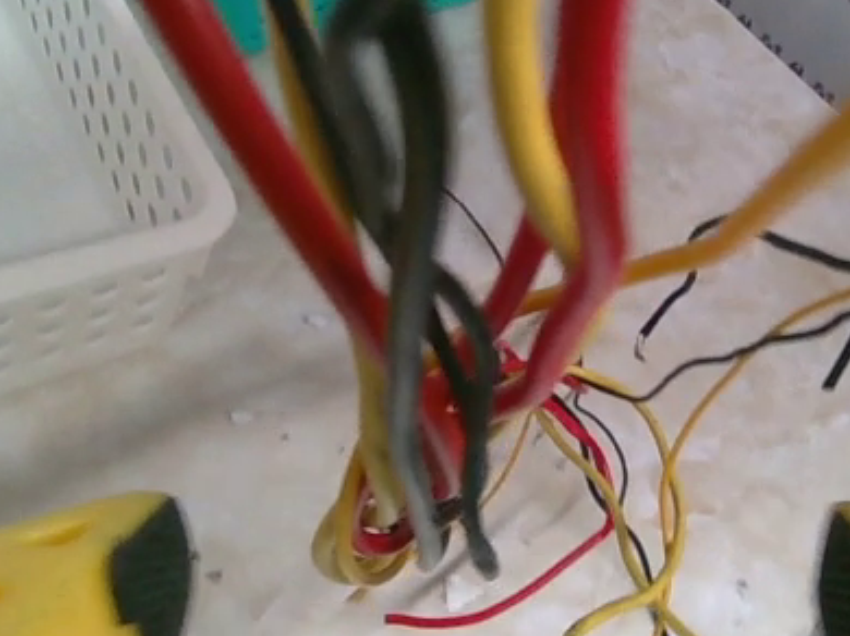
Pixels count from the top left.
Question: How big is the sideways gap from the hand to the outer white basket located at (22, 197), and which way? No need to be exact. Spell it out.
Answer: One hundred eighty millimetres left

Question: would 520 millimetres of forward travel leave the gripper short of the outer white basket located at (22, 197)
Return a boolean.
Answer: False

